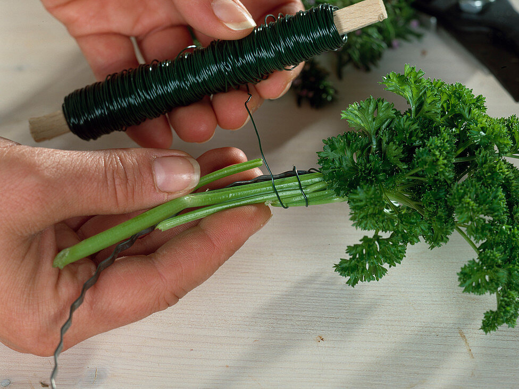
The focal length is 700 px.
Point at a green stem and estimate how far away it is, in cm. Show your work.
Location: (210, 208)
Edges: (56, 256), (320, 175)
Size in the image = sqrt((320 - 56)**2 + (256 - 175)**2) = 276 px
Actual size ~ 10.3 cm
Distance from the camera = focal length * actual size / size in the image = 700 * 10.3 / 276 = 26.1 cm
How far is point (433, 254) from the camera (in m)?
0.275
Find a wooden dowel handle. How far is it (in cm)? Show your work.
Location: (341, 22)
Edges: (31, 133), (385, 8)
Size in the image = sqrt((385 - 31)**2 + (133 - 8)**2) = 375 px
Actual size ~ 13.6 cm
Distance from the camera = focal length * actual size / size in the image = 700 * 13.6 / 375 = 25.4 cm
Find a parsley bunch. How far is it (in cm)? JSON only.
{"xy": [413, 192], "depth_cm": 24.8}
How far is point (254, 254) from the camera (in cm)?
27.8
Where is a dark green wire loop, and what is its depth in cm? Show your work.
Location: (200, 72)
Edges: (67, 121), (334, 25)
Size in the image = sqrt((334 - 67)**2 + (121 - 25)**2) = 284 px
Actual size ~ 11.1 cm
Distance from the camera = focal length * actual size / size in the image = 700 * 11.1 / 284 = 27.4 cm
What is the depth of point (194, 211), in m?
0.261
